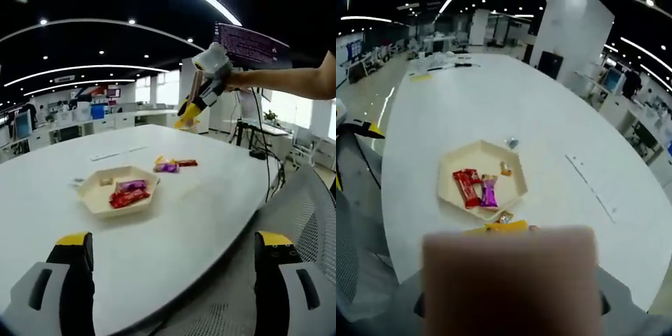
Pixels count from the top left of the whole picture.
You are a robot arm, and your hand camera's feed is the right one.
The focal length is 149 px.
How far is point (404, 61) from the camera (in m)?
3.46
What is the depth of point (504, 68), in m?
1.02
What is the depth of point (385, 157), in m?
0.33
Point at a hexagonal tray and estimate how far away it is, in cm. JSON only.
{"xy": [450, 183], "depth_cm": 32.6}
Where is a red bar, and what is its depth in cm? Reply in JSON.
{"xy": [467, 186], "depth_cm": 31.8}
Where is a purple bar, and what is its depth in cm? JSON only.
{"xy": [489, 192], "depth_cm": 31.6}
